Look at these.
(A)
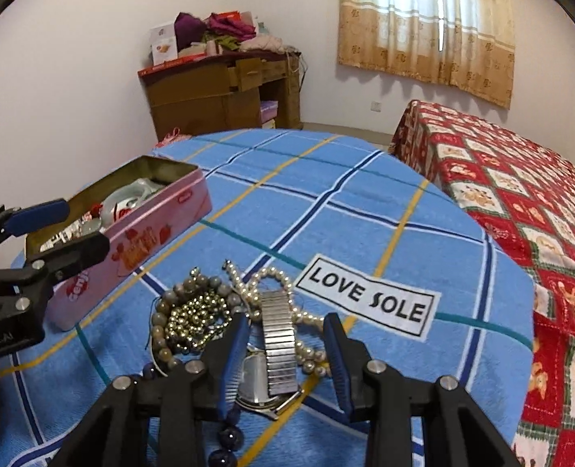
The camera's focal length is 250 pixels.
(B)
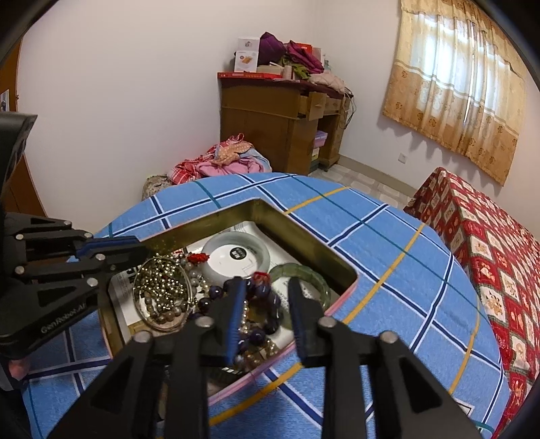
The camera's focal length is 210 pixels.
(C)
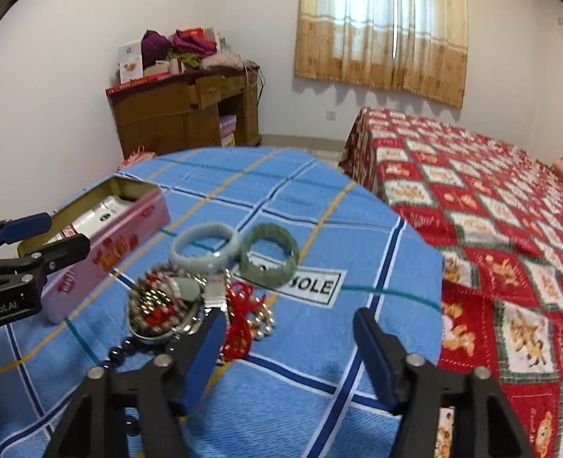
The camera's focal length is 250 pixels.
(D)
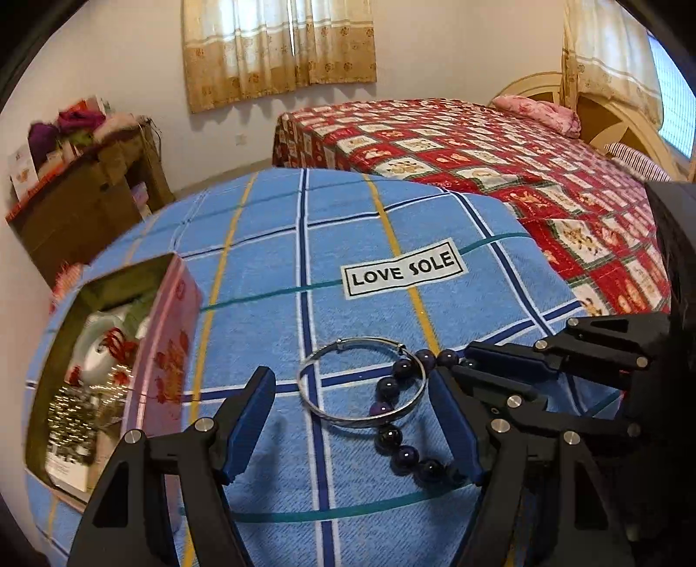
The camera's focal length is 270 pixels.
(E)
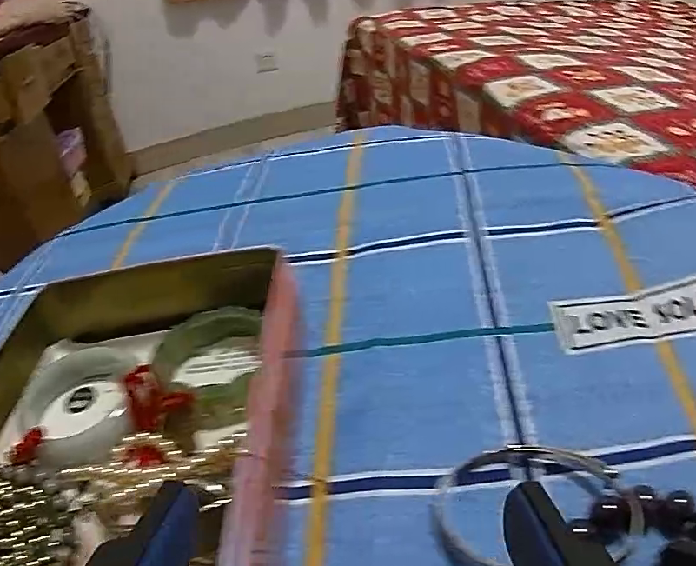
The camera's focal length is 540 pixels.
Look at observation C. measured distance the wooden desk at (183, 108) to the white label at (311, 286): 1241 mm
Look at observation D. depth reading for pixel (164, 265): 183 mm
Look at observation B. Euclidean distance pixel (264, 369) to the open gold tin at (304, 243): 133 mm
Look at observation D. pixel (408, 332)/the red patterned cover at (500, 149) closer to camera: pixel (408, 332)
